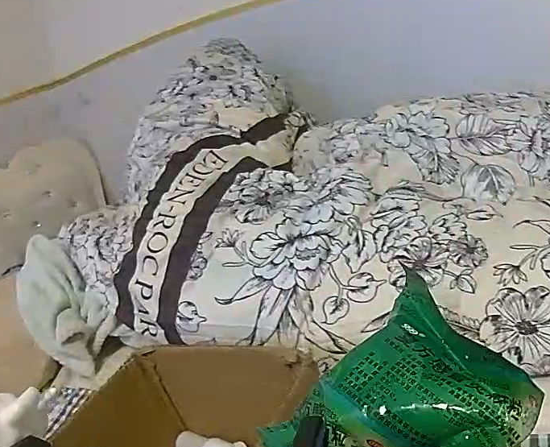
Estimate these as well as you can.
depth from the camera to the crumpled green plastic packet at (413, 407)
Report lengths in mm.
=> 101 mm
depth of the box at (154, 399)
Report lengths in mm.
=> 535 mm
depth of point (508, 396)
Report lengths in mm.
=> 98 mm
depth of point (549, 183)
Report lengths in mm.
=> 643 mm
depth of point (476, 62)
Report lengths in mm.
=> 1090 mm
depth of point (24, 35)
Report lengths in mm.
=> 1670 mm
